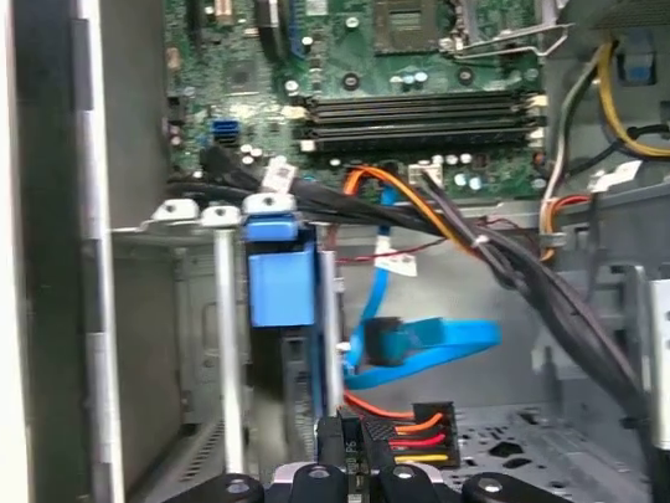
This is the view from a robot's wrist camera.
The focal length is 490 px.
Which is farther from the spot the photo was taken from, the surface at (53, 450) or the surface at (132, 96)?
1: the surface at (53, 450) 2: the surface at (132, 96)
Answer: 2: the surface at (132, 96)
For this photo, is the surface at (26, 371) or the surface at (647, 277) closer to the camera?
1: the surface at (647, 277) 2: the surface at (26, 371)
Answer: 2: the surface at (26, 371)
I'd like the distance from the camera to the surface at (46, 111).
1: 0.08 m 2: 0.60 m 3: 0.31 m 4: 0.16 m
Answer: 4: 0.16 m
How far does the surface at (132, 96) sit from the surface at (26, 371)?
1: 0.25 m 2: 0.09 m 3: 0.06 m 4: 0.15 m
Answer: 4: 0.15 m
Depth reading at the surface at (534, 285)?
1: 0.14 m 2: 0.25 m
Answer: 2: 0.25 m
